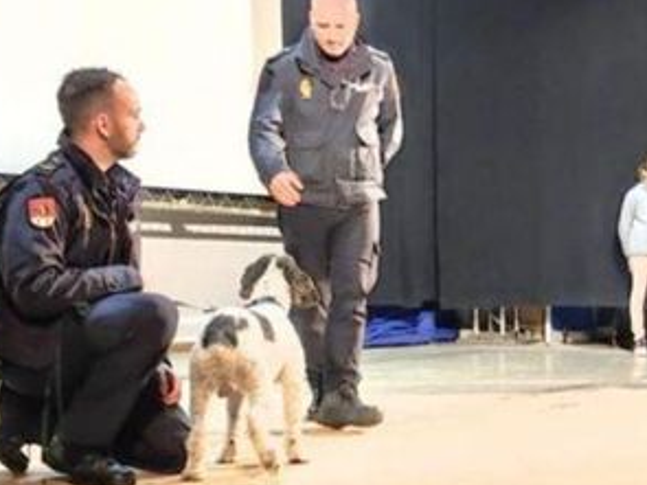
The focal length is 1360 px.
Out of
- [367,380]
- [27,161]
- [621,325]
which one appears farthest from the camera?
[621,325]

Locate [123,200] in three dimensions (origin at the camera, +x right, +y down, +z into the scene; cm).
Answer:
(-46, -10, 319)

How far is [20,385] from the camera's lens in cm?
323

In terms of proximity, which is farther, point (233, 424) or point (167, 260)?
point (167, 260)

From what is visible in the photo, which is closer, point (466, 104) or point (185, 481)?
point (185, 481)

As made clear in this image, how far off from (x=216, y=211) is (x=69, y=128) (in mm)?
5816

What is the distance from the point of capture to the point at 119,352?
3102mm

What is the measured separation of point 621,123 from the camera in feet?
27.6

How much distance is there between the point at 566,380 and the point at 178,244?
3.49 metres

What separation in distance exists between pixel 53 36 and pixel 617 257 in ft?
12.0

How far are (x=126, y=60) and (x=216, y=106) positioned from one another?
84 cm

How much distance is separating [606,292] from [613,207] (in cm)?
56

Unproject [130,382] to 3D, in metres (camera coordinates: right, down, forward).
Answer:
(-0.43, 0.32, 3.14)

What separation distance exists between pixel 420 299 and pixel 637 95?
204cm

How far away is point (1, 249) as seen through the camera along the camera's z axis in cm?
305

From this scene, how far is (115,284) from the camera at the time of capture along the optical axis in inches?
121

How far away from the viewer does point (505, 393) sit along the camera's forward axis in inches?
214

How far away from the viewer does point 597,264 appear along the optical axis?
8587mm

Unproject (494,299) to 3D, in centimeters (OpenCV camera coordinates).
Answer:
(114, 38, 897)

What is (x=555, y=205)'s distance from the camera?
864cm

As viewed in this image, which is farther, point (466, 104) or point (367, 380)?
point (466, 104)

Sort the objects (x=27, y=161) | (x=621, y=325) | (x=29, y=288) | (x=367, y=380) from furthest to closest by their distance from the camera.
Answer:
(x=621, y=325)
(x=27, y=161)
(x=367, y=380)
(x=29, y=288)

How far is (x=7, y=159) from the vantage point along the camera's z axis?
767cm
